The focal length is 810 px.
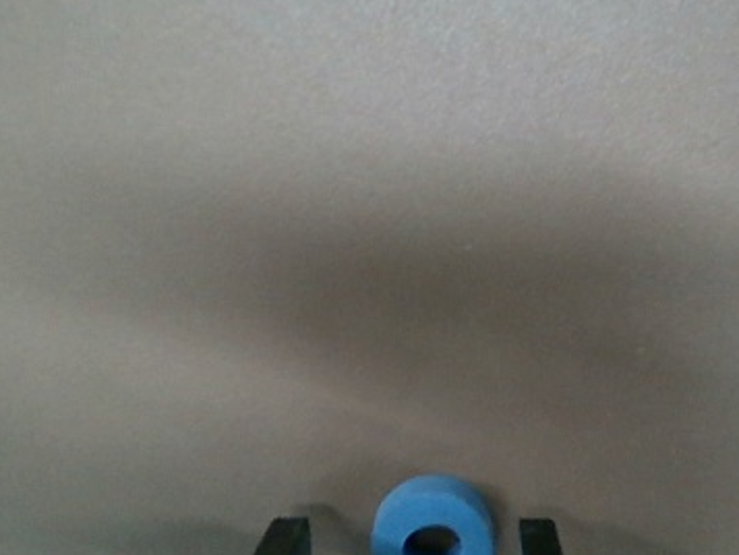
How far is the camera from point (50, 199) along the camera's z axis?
0.160m

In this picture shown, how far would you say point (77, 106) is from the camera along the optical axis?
0.510ft

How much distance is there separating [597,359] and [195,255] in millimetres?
81

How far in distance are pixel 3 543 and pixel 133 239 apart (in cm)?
7.4

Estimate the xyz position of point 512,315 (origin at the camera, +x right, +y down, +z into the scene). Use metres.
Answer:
(0.028, 0.007, 0.155)

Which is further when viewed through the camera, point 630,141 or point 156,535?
point 156,535

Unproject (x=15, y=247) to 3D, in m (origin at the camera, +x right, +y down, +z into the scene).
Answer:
(-0.068, -0.006, 0.164)

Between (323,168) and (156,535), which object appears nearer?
(323,168)

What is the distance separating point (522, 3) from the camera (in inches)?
5.53

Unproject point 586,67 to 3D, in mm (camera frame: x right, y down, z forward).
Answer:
(39, -38, 142)

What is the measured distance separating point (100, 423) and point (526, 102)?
0.350 ft

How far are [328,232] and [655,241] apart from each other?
62mm

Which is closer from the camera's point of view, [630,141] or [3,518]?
[630,141]

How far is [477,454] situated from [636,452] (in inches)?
1.27

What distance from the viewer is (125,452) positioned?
171 mm

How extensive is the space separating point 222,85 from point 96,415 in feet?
0.235

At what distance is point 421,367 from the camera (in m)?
0.159

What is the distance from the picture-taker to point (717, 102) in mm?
140

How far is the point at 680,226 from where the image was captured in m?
0.146

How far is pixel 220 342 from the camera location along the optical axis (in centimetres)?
16.3

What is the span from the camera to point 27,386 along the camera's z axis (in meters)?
0.170
